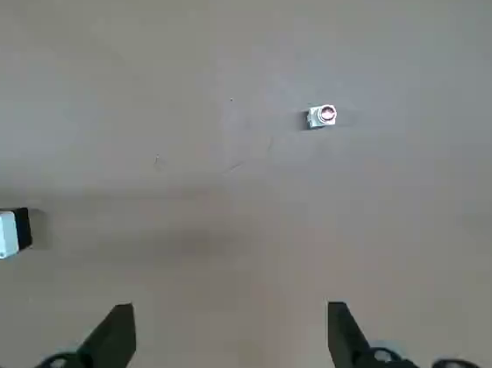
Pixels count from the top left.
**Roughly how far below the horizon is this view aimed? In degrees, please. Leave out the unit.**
83

